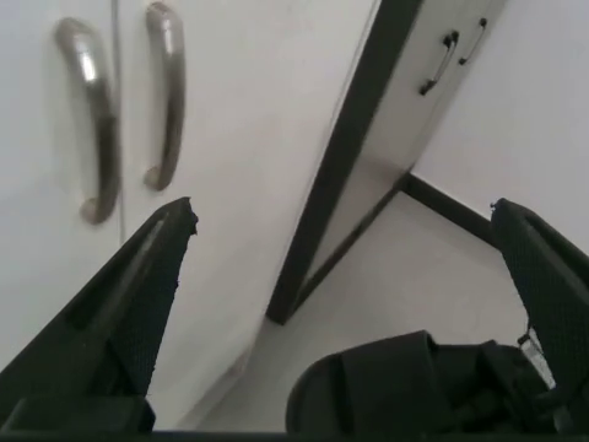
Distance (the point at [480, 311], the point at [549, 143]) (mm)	450
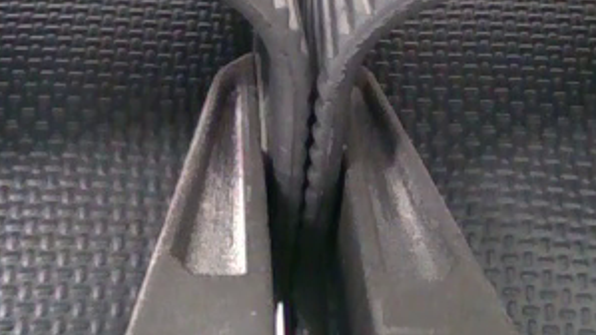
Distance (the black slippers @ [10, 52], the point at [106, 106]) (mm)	24
